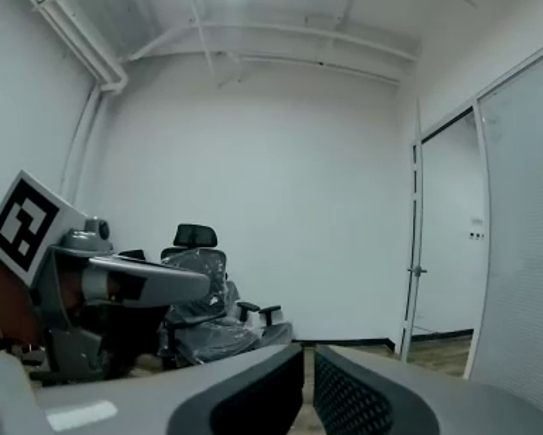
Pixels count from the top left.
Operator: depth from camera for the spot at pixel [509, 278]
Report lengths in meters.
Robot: ~0.724 m
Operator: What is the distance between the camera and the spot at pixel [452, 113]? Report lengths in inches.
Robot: ~52.7 in
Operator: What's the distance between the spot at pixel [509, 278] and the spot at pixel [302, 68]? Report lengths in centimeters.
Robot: ~289.3 cm
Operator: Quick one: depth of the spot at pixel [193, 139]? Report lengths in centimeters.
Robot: ~231.5 cm
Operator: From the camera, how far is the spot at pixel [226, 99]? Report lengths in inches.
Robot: ~92.9 in
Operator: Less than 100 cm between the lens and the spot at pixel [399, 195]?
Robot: no
